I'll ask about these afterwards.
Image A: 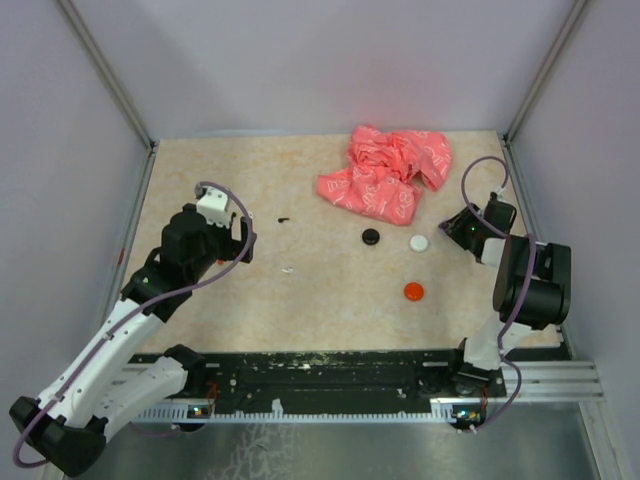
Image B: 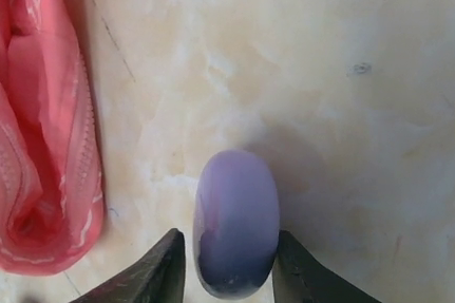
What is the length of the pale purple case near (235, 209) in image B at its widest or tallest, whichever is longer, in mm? 48 millimeters.
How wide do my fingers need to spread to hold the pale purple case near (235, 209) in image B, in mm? 29 millimeters.
